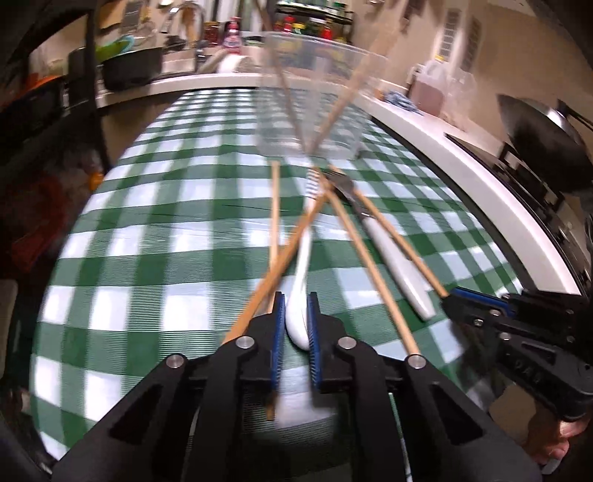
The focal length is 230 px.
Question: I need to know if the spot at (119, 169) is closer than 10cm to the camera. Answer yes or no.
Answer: no

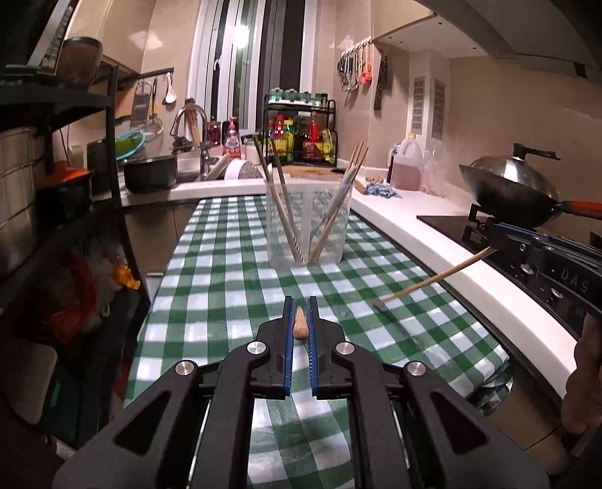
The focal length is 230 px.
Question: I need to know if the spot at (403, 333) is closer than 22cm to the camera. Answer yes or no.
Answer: no

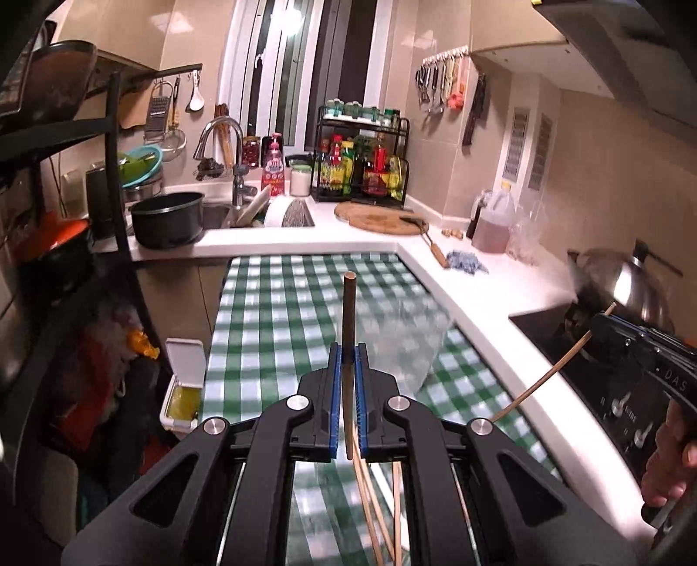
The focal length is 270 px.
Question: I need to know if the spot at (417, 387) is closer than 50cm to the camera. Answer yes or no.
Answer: yes

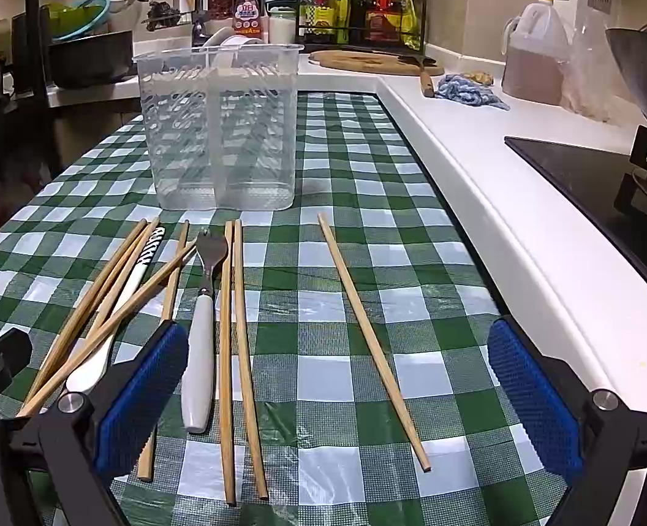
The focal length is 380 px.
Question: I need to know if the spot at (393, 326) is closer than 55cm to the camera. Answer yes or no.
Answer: yes

